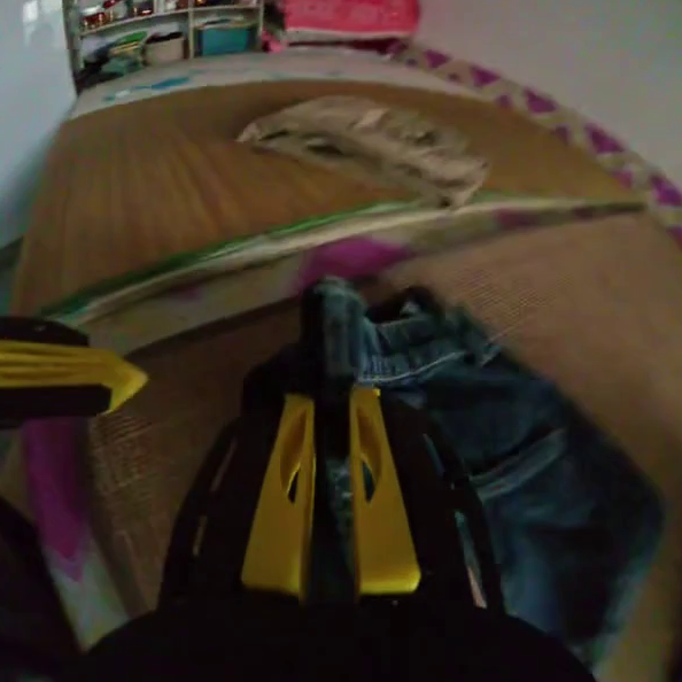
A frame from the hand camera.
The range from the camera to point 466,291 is 47.1 centimeters.
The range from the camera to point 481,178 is 66.1 centimeters.
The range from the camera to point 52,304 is 36.3 centimeters.
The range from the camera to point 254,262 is 46.6 centimeters.
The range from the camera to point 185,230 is 47.0 centimeters.
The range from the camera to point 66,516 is 22.8 centimeters.
